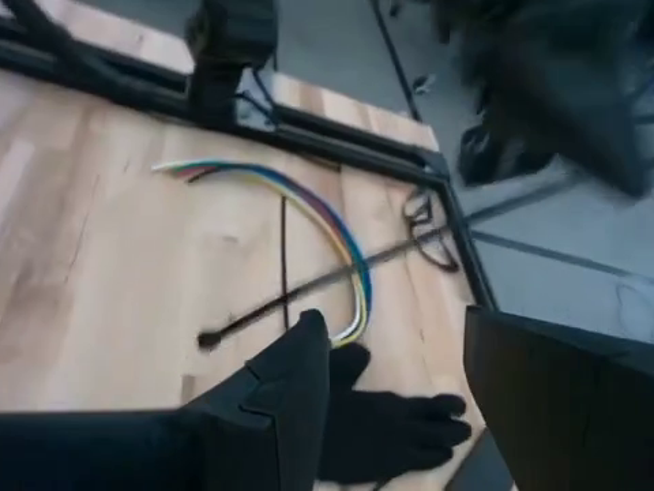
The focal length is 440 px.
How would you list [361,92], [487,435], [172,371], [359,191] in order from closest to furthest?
[172,371] → [487,435] → [359,191] → [361,92]

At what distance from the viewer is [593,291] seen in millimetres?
2356

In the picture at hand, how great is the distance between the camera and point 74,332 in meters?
0.36

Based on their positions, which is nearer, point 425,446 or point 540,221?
point 425,446

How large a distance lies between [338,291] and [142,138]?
0.28 metres

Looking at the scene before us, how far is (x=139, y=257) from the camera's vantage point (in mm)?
421

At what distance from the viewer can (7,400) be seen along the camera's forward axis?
31.5cm

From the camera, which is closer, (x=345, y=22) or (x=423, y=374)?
(x=423, y=374)

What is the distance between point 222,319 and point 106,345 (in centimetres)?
9.7

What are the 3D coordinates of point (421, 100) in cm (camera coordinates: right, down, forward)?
(61.8, -94.3, 283.3)

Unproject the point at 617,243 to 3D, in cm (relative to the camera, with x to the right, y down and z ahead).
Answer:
(196.2, -1.4, 283.9)

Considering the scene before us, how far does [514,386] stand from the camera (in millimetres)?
82

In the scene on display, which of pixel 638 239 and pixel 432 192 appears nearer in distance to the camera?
pixel 432 192

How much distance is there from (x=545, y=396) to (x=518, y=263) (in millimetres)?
2336

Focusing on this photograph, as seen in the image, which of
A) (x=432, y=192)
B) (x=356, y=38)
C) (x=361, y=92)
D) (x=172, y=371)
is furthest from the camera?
(x=356, y=38)

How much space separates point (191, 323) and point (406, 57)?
3.13 meters

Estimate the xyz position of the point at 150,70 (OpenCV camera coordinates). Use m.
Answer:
(-0.218, -0.217, 0.559)

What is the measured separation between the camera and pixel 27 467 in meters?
0.04

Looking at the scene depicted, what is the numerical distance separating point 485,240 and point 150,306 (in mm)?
2044

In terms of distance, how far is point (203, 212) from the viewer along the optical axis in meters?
0.48

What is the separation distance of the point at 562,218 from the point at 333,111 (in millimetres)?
2472

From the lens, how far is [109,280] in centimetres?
39.6

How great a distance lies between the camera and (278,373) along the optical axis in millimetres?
73
